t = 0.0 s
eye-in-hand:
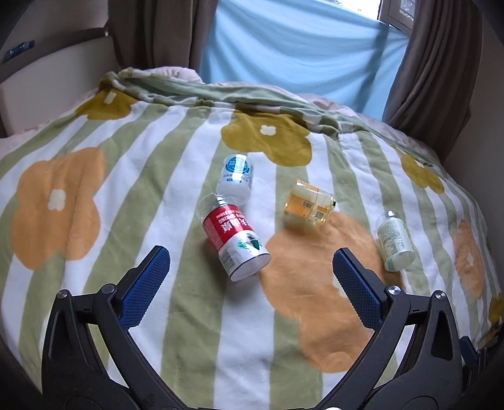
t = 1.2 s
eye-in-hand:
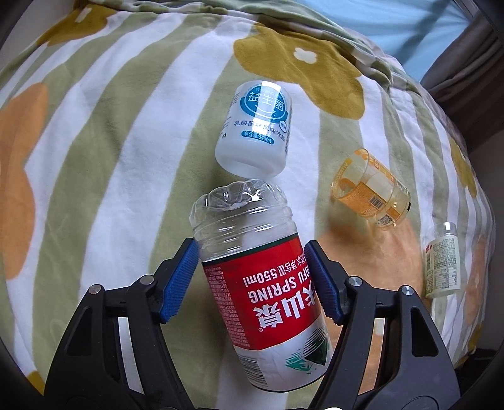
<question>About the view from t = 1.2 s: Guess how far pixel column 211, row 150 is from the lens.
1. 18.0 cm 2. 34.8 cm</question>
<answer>1</answer>
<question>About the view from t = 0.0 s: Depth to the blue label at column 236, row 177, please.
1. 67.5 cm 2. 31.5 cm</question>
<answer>2</answer>
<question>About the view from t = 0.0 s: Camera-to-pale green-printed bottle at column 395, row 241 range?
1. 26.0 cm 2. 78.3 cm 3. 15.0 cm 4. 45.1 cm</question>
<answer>1</answer>
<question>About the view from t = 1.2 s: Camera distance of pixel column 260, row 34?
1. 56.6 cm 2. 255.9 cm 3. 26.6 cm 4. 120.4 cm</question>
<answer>3</answer>
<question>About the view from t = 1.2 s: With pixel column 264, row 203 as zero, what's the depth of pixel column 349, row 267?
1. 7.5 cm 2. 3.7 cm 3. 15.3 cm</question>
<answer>1</answer>
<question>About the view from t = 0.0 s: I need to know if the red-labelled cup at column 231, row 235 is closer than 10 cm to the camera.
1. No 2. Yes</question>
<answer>1</answer>
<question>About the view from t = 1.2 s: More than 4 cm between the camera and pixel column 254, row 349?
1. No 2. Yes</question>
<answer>2</answer>
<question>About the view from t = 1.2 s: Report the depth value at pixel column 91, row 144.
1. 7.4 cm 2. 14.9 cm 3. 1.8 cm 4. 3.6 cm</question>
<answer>2</answer>
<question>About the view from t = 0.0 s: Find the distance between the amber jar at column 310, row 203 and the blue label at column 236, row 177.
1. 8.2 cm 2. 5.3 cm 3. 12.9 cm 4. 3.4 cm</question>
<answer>3</answer>
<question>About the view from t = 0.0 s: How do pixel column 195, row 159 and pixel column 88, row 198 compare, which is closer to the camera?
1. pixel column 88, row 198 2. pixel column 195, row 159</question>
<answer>1</answer>
